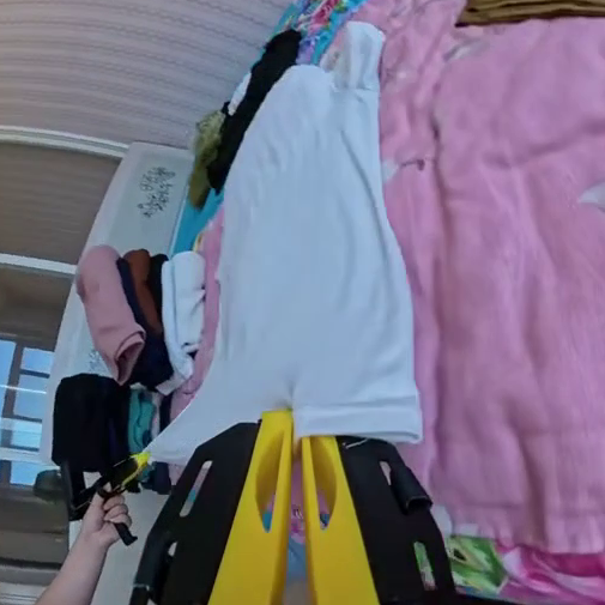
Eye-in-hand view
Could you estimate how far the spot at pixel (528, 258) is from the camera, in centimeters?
15.0 centimeters.
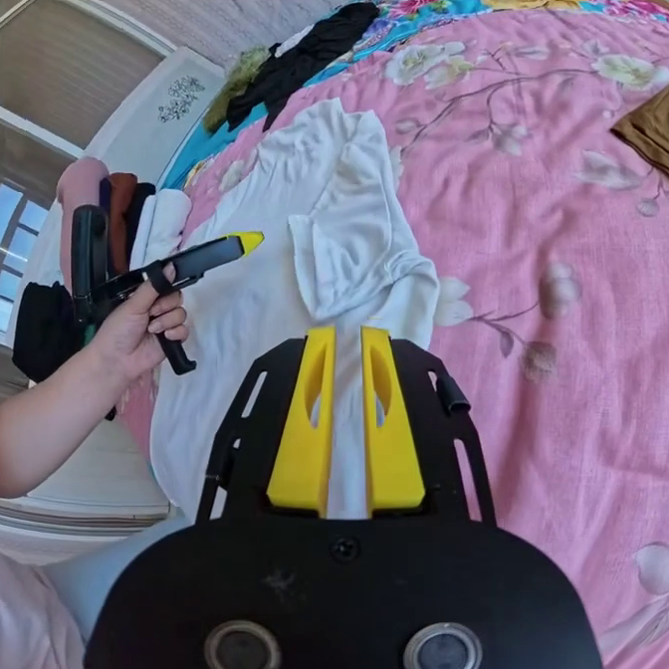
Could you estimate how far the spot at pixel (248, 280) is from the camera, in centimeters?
31.1 centimeters.
